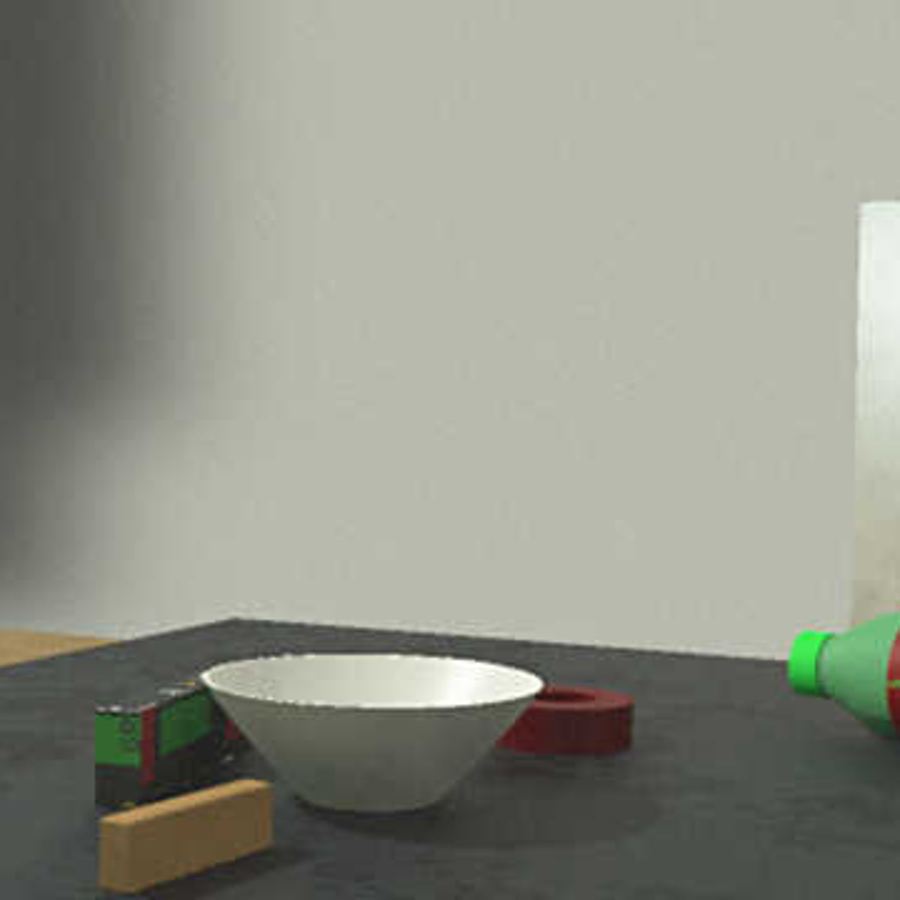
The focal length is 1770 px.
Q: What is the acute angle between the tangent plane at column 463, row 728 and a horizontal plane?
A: 52 degrees
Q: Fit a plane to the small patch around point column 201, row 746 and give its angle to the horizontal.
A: 90 degrees
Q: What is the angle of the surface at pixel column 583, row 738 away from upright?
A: 0 degrees
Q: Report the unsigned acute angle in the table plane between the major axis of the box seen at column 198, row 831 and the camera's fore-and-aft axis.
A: 31 degrees
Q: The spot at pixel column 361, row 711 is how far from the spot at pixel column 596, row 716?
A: 0.177 meters
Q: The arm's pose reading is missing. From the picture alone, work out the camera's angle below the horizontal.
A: 1 degree
